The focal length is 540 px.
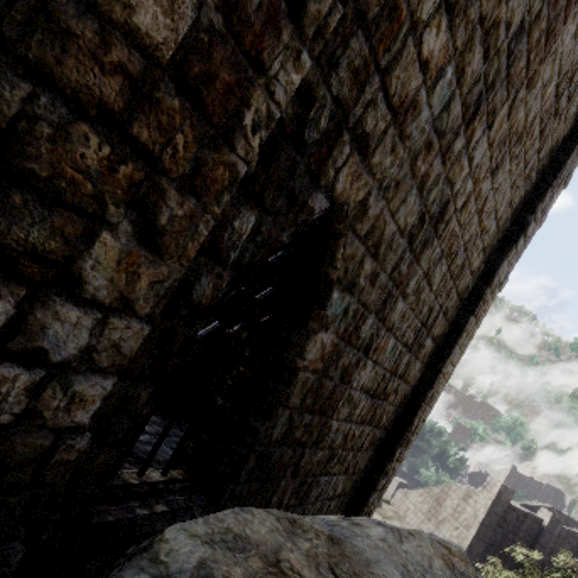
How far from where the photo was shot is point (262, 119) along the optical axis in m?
2.97

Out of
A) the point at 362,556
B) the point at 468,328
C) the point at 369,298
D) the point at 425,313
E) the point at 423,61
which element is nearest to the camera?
the point at 362,556

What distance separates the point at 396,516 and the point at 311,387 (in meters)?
12.4

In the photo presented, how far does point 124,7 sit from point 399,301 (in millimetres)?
5696

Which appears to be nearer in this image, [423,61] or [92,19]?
[92,19]

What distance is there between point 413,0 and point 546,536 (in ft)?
128

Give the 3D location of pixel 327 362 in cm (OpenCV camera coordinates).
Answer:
(47, 87, 622)

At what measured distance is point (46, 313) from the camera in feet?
7.99

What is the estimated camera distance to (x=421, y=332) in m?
8.87

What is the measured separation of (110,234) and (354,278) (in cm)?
361

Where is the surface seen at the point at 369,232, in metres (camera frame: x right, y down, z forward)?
(0.85, -0.56, 5.58)

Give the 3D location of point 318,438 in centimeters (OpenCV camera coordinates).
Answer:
(42, 203, 713)

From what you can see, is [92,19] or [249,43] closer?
[92,19]

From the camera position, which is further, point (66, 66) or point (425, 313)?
point (425, 313)

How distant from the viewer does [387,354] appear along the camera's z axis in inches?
312

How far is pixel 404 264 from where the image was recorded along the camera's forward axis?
6.80m

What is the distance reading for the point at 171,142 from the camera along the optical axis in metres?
2.56

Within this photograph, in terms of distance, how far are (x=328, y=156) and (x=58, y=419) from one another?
269 centimetres

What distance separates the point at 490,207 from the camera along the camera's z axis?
8.79 meters

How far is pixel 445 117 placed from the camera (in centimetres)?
573

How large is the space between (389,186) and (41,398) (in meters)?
3.87

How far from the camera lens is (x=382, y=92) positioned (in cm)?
451

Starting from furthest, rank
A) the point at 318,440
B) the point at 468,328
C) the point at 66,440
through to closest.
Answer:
the point at 468,328 → the point at 318,440 → the point at 66,440
